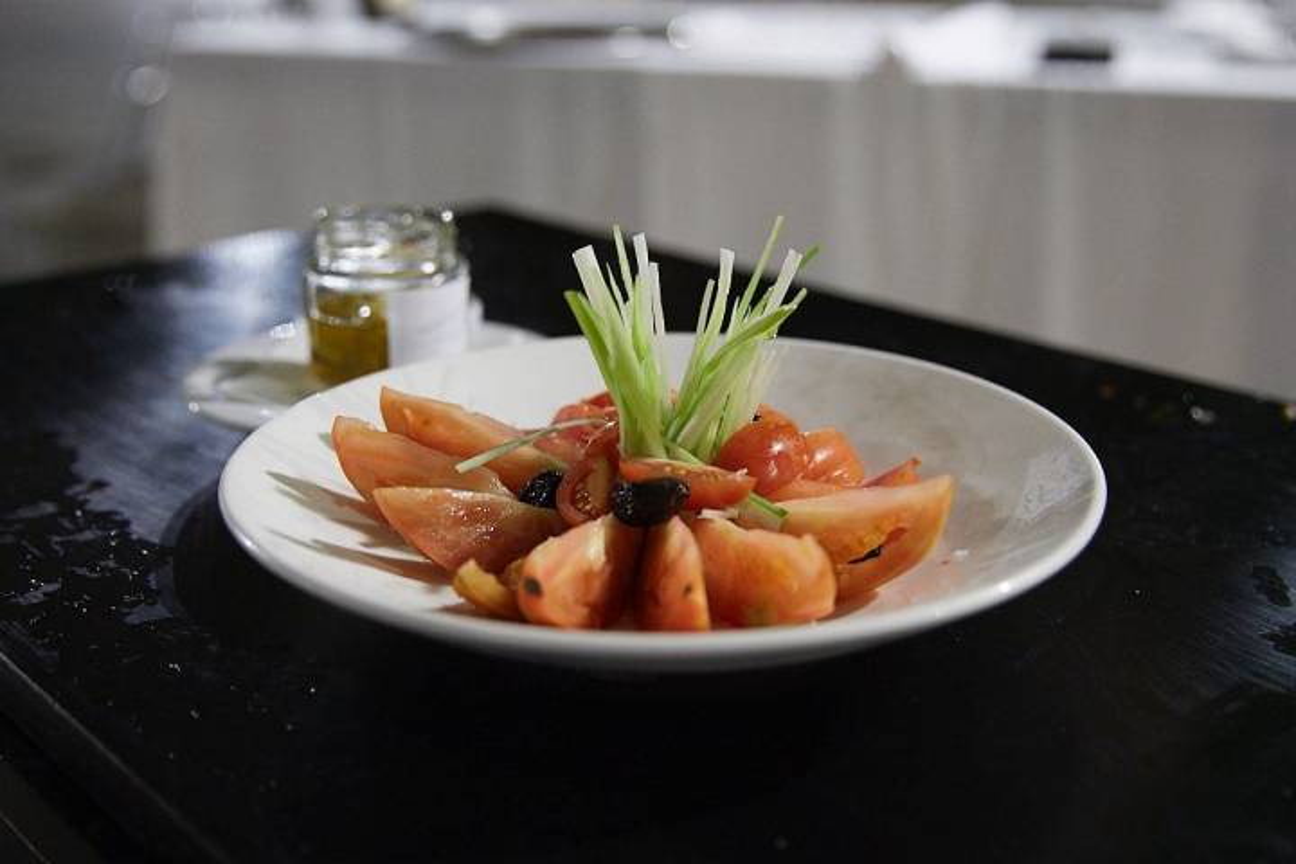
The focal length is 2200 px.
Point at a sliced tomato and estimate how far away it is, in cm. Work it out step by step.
Location: (467, 524)
Edge pixels: (382, 513), (560, 531)
Span in the image = sqrt((560 - 382)^2 + (531 - 513)^2) = 179 px
Actual span: about 4.9 cm
Depth = focal length * actual span / span in the image = 2200 * 4.9 / 179 = 60.2 cm
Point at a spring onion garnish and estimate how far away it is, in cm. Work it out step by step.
Location: (706, 371)
Edge pixels: (458, 465), (800, 303)
Span in the image = sqrt((800 - 458)^2 + (465 - 303)^2) = 378 px
Actual span: about 11.0 cm
Depth = focal length * actual span / span in the image = 2200 * 11.0 / 378 = 64.0 cm
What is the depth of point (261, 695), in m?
0.58
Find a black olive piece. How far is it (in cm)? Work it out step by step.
Location: (648, 501)
Edge pixels: (612, 508), (688, 492)
Span in the image = sqrt((688 - 612)^2 + (508 - 492)^2) = 78 px
Actual span: about 2.0 cm
Depth = focal length * actual span / span in the image = 2200 * 2.0 / 78 = 56.4 cm
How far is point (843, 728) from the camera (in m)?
0.57
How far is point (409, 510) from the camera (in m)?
0.60
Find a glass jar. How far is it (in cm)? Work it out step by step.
Location: (384, 288)
Edge pixels: (324, 380), (434, 207)
Span in the image = sqrt((434 - 324)^2 + (380 - 207)^2) = 205 px
Actual span: about 7.6 cm
Depth = focal length * actual span / span in the image = 2200 * 7.6 / 205 = 81.6 cm
